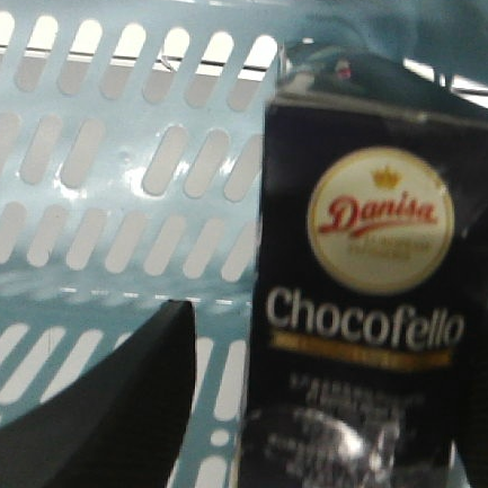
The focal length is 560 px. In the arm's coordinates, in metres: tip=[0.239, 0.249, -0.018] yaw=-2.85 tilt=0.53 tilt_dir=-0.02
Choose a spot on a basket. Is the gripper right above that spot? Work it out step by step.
Basket: pixel (115, 68)
Where the gripper would land: (314, 337)
Gap right in the image ~ -0.130 m
Gap up in the image ~ 0.057 m
Image right, in the arm's axes = (cos(yaw), sin(yaw)) = (cos(-2.85), sin(-2.85)) = (-0.958, -0.287)
Image up, in the arm's axes = (-sin(yaw), cos(yaw)) = (0.287, -0.958)
Move = gap right * image right + gap up * image up = -0.130 * (-0.958, -0.287) + 0.057 * (0.287, -0.958) = (0.141, -0.017) m
Goal = tip + move = (0.239, 0.249) + (0.141, -0.017) = (0.380, 0.232) m
Distance to move = sqrt(0.141**2 + (-0.017)**2) = 0.142 m
Lined up (within 0.02 m)? 0.142 >= 0.02, so no
